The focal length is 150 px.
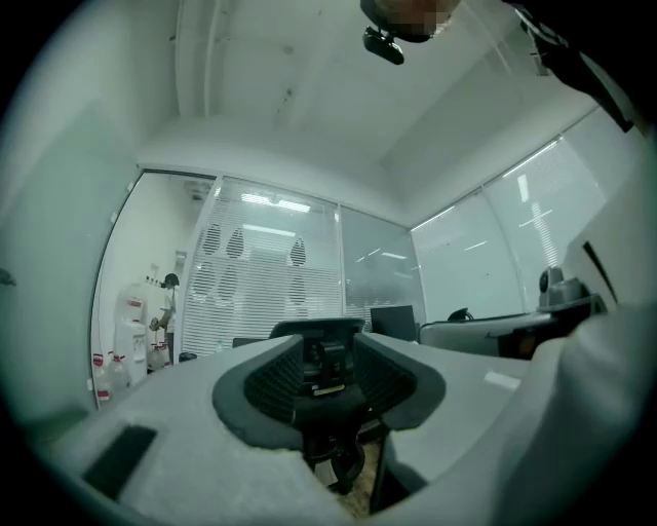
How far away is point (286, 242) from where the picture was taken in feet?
4.357

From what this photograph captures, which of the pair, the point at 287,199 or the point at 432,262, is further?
the point at 432,262

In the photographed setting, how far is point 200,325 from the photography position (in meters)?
0.858

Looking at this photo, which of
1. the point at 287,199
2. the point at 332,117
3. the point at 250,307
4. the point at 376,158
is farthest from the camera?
the point at 376,158

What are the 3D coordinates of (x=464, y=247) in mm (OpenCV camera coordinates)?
(1582, -159, 1462)

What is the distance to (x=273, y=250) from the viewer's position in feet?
4.140

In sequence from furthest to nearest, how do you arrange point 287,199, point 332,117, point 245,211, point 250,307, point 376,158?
point 376,158 → point 332,117 → point 287,199 → point 245,211 → point 250,307

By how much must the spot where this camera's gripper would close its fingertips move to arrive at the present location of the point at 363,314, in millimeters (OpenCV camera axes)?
(334, 470, 1321)

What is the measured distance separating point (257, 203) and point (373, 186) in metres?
1.644

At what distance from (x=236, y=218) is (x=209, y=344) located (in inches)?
39.74

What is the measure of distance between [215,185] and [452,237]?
261.9 cm

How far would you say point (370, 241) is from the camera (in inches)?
68.53

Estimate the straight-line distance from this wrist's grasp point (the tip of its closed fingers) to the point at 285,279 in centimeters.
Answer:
118.1

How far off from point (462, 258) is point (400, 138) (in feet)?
7.011

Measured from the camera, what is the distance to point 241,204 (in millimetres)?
1237

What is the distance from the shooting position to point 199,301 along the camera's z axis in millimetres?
904

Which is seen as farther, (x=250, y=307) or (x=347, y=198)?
(x=347, y=198)

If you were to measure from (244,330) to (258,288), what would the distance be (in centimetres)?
32.8

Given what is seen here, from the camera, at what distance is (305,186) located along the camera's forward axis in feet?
5.118

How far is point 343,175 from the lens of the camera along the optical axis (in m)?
1.895

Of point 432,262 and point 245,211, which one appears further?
point 432,262

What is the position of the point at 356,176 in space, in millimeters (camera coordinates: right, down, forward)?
(400, -1196, 2016)

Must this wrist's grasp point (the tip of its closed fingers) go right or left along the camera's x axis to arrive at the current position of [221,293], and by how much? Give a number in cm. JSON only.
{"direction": "left", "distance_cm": 79.2}

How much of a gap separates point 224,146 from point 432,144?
9.093 feet

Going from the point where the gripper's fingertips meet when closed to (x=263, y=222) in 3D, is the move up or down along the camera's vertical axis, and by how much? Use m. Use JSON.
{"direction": "up", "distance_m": 0.391}

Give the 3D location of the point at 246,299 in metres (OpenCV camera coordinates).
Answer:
(-0.607, 0.289, 1.061)

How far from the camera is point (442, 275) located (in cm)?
167.3
